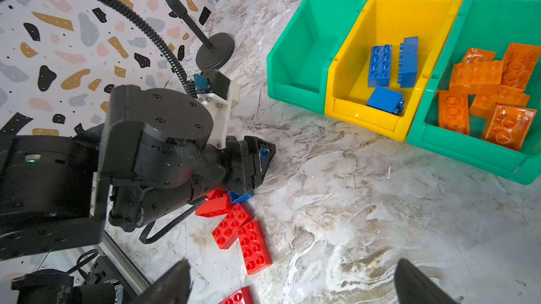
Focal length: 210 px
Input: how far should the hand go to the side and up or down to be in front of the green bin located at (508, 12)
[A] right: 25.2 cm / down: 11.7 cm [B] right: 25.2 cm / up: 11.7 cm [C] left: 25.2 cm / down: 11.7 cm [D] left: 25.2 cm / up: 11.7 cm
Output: [B]
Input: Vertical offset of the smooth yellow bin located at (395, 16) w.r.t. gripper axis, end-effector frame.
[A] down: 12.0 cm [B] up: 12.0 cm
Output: [B]
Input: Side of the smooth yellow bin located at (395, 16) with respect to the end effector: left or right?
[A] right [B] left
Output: [A]
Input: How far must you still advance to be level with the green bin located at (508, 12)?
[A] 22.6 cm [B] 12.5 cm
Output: [A]
